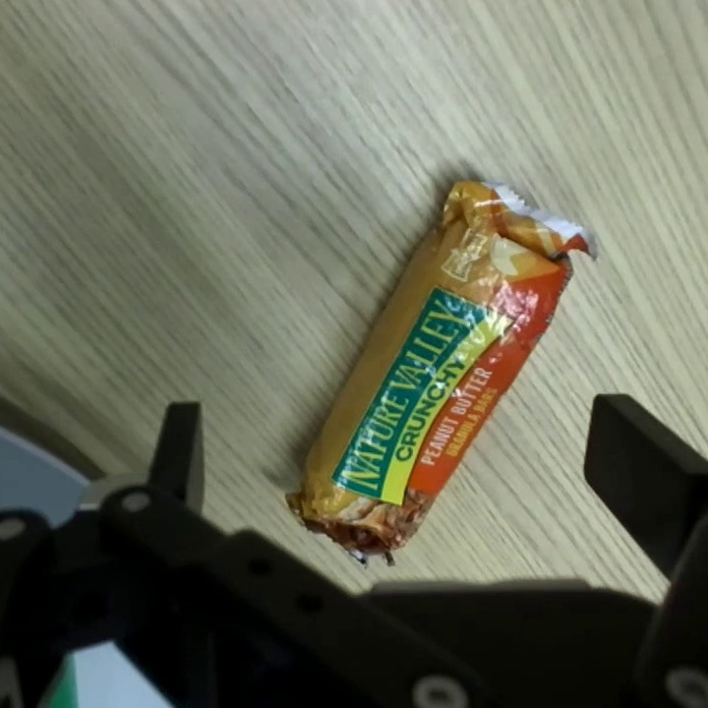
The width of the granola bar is 4.4 centimeters.
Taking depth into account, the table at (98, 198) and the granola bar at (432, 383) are 10.6 centimeters apart.
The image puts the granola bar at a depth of 20.5 centimeters.
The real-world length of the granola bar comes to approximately 11.5 centimeters.
